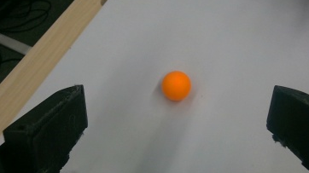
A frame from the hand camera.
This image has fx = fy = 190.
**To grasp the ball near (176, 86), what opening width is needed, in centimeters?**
4.1 cm.

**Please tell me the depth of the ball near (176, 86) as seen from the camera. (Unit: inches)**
9.6 in.

